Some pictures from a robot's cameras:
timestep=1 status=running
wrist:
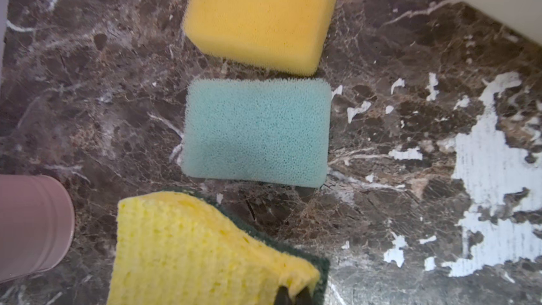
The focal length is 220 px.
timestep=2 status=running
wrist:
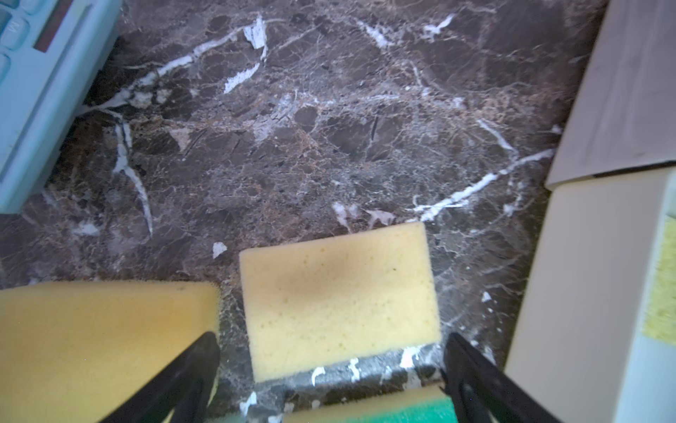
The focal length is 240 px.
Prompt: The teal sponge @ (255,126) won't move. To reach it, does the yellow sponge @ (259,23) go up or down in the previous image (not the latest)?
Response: down

